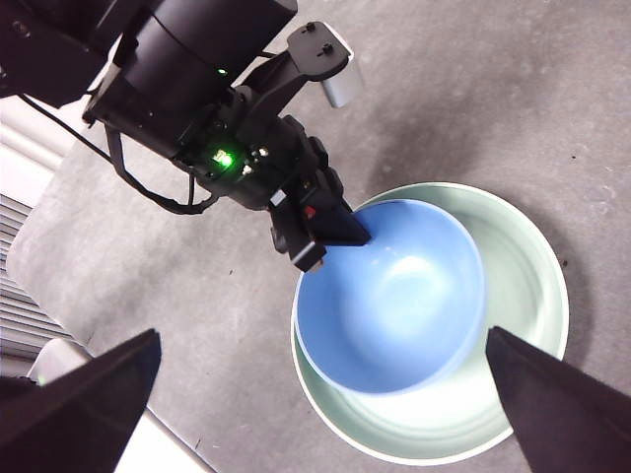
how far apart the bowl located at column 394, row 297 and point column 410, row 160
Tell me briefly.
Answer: roughly 12.9 cm
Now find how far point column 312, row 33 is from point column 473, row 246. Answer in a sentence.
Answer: I get 15.7 cm.
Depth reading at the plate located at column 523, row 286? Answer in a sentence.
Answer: I'd estimate 30.8 cm.
